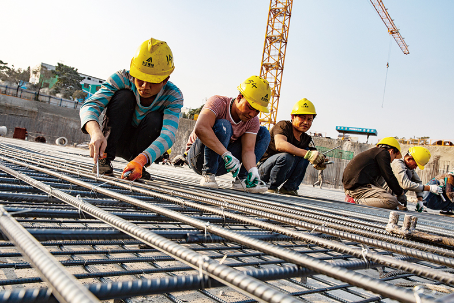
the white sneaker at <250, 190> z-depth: 2.52 m
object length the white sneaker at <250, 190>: 0.24 m
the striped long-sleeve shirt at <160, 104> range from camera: 2.38 m
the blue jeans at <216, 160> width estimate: 0.44 m
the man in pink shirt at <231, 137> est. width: 0.50 m
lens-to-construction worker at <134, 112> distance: 2.40 m
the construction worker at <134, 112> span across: 0.54 m
